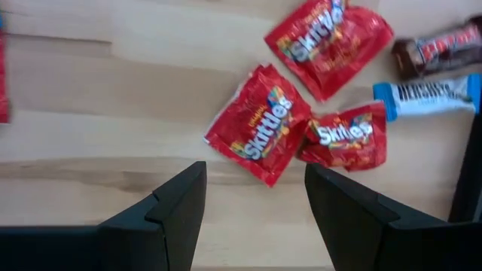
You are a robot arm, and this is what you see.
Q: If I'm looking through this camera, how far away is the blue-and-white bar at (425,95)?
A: roughly 8.1 inches
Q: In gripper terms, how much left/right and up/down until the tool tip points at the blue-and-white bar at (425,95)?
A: right by 5.8 inches and up by 0.6 inches
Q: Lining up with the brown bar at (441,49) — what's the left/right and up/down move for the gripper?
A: right by 5.9 inches and up by 2.0 inches
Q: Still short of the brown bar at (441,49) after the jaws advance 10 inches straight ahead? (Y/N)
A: N
